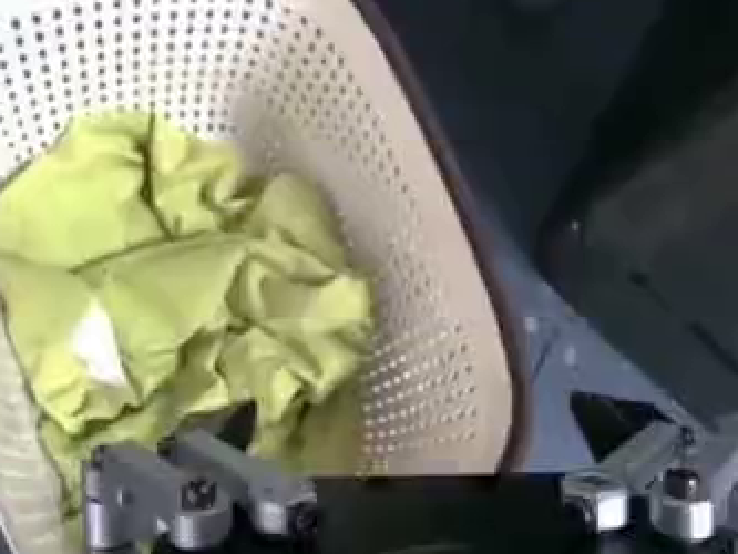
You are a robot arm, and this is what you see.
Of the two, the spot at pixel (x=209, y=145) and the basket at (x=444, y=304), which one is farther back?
The spot at pixel (x=209, y=145)
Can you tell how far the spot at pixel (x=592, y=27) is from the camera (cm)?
61.9 cm
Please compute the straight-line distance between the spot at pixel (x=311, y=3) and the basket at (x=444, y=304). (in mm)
176 mm
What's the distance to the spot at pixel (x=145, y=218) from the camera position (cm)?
43.6 cm
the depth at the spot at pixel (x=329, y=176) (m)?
0.437 m
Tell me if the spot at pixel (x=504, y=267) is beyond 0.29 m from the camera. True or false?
True
